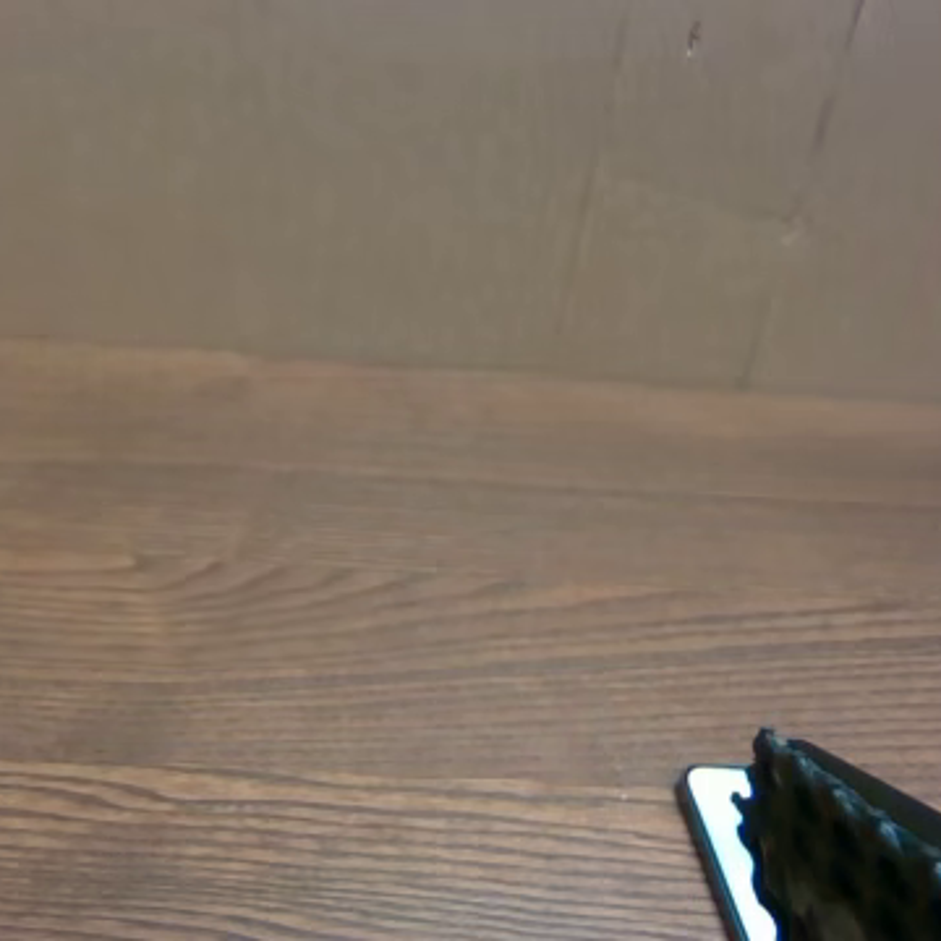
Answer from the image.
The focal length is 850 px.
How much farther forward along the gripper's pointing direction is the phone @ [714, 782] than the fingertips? approximately 153 mm
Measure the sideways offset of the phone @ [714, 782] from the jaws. right by 129 mm
